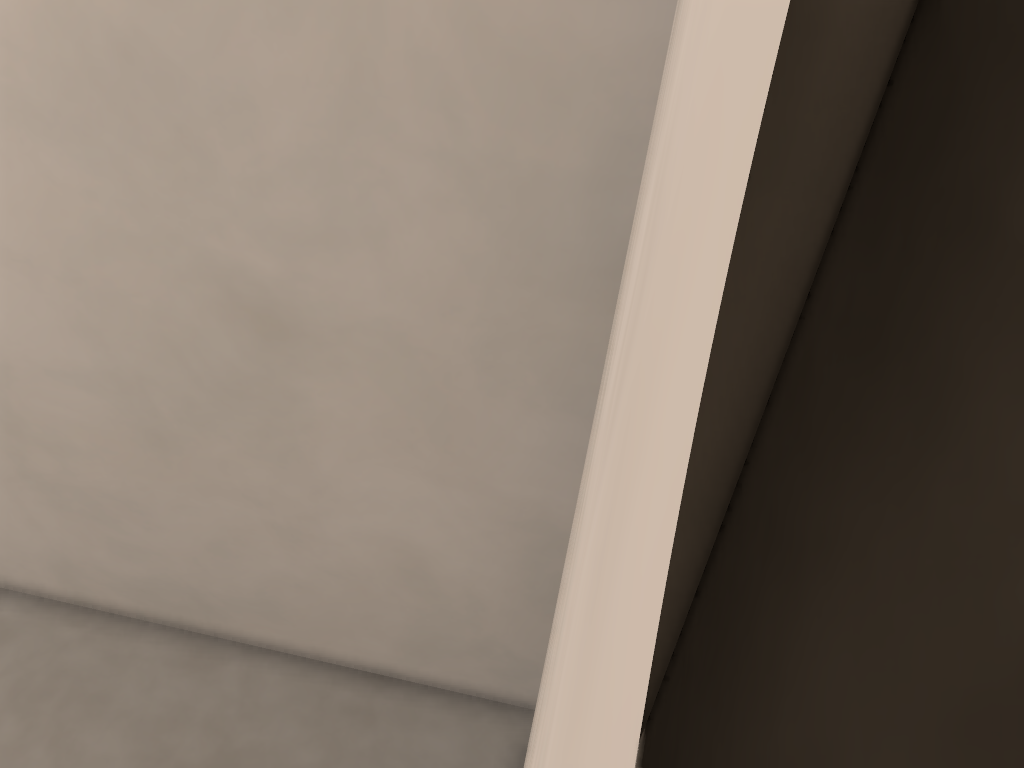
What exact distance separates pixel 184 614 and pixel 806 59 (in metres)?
1.196

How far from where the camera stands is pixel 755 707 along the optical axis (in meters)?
0.667

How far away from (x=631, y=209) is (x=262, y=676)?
0.974 m

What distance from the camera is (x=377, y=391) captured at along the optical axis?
3.347 ft

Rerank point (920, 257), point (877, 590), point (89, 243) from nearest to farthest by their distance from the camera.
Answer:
point (877, 590)
point (920, 257)
point (89, 243)

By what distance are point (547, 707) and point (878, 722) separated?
330mm

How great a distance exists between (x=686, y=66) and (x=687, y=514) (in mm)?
926

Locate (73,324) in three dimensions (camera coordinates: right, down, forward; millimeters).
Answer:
(-483, -65, 1045)

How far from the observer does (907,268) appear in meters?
0.516

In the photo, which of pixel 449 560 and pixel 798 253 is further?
pixel 449 560

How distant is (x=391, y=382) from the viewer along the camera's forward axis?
100.7cm

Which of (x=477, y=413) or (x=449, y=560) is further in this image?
(x=449, y=560)

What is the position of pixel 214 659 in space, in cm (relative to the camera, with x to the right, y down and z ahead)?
(-45.0, 41.7, 143.5)

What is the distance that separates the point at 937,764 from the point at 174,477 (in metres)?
1.029

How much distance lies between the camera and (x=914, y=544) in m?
0.424

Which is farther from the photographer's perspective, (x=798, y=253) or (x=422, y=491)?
(x=422, y=491)

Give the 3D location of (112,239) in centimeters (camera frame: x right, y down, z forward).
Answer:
(-39.9, -14.4, 94.8)

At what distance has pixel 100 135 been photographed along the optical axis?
34.05 inches

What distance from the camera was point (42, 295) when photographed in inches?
40.29

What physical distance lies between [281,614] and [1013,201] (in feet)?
3.930

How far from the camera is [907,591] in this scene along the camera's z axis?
422 mm

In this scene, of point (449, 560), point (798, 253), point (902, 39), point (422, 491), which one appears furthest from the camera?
point (449, 560)

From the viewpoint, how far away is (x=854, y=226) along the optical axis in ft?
2.154
